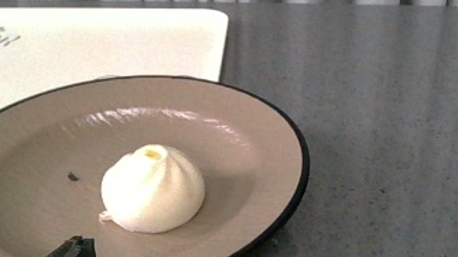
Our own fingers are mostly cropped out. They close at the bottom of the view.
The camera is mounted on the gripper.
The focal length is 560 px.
Check: the plate at [10, 188] lies to the left of the end effector?
Yes
How far does the TCP still need to travel forward to reach the level of the plate at [10, 188]? Roughly is fine.
Estimated 0.20 m.
